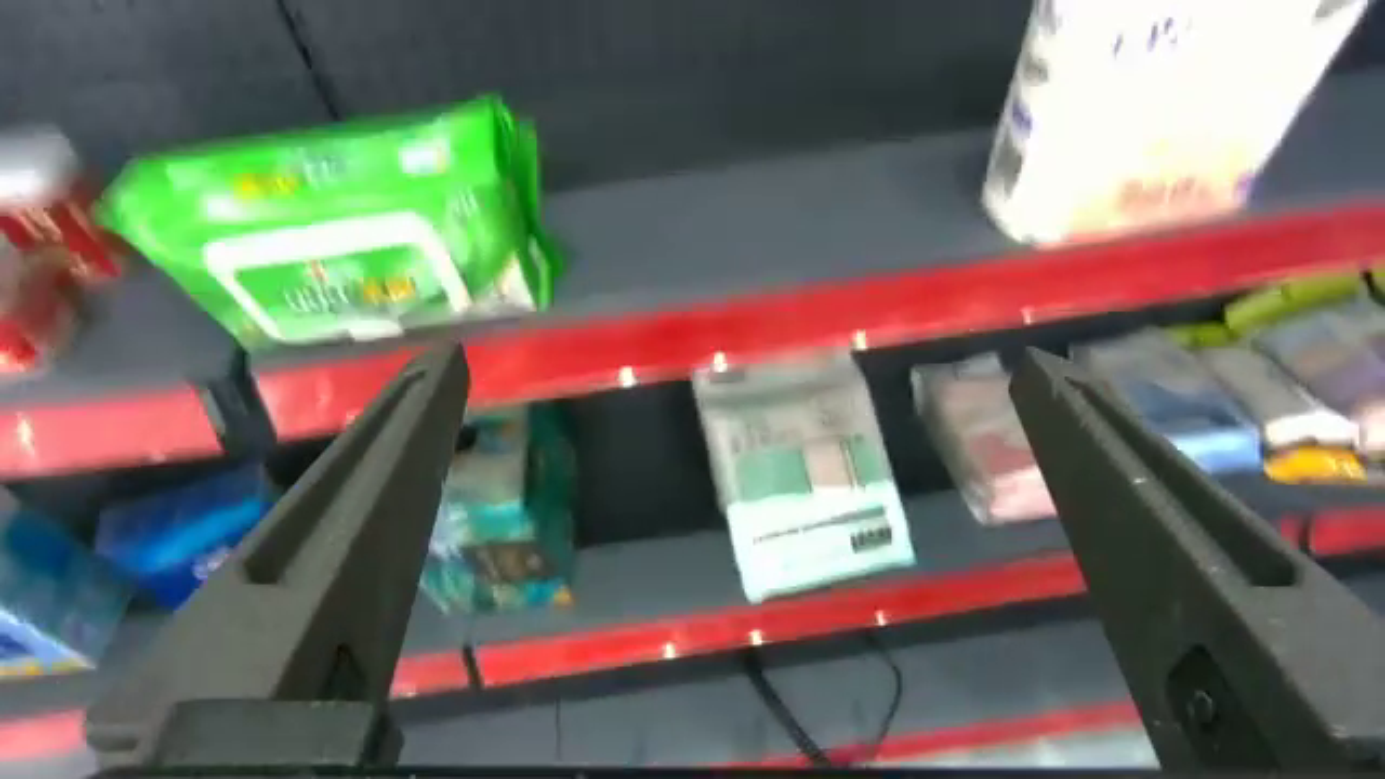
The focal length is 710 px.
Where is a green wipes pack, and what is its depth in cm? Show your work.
Position in the image: (338, 219)
Edges: (156, 264), (538, 199)
Apparent size = √((538 - 156)² + (264 - 199)²) = 387 px
Actual size ≈ 21.1 cm
Distance from the camera = focal length × actual size / apparent size = 710 × 21.1 / 387 = 38.7 cm
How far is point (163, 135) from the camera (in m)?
0.64
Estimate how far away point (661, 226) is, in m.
0.48
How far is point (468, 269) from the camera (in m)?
0.40
